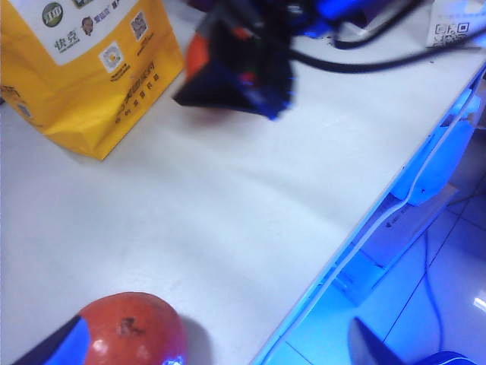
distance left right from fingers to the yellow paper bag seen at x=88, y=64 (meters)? 0.117 left
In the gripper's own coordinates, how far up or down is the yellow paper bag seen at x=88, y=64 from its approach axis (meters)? 0.030 up
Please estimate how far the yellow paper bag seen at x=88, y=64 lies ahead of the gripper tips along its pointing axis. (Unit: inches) 8.4
